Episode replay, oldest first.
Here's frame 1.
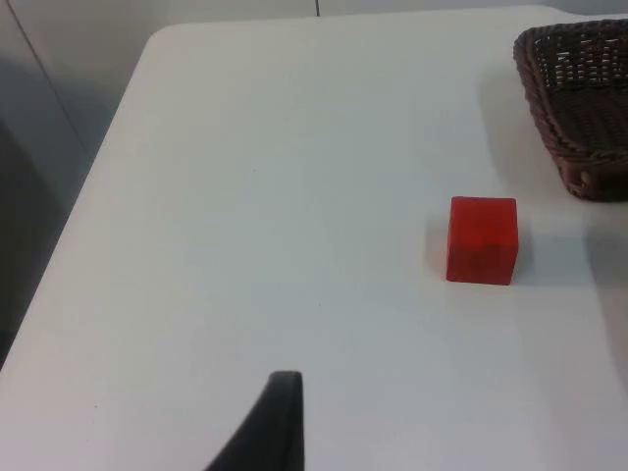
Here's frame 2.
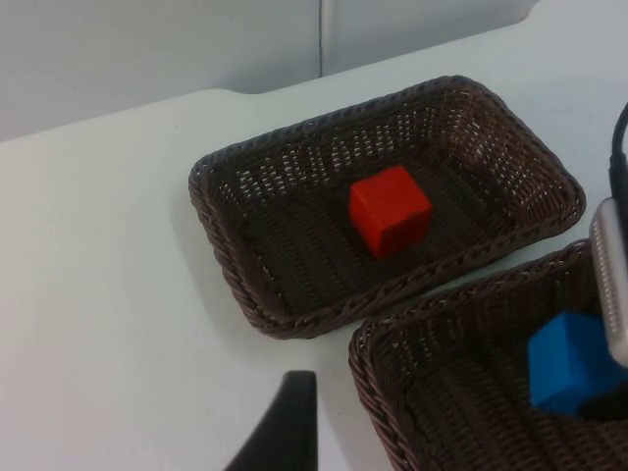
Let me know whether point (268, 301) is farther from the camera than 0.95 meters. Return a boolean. False
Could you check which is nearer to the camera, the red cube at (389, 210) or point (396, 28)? The red cube at (389, 210) sits closer.
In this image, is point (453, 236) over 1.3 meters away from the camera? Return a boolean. False
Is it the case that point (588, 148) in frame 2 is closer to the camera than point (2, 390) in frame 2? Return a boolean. False
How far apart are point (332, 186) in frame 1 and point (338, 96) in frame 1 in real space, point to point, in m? It's about 0.138 meters.
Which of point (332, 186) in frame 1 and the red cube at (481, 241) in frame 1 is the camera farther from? Point (332, 186) in frame 1 is deeper.
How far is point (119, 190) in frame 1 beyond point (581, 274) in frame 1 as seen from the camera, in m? It's 0.112 meters farther away.
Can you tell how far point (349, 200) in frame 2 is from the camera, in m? 0.553 meters from the camera.
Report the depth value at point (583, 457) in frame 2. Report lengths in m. 0.428 meters, roughly.
